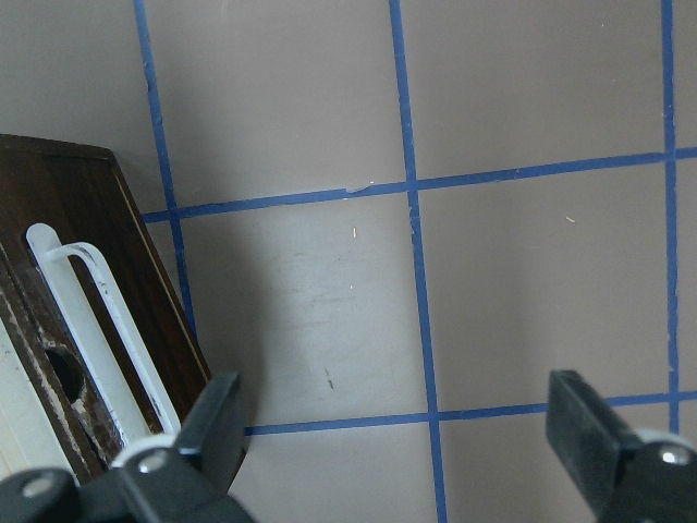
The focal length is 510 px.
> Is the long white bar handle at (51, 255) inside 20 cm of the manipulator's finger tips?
no
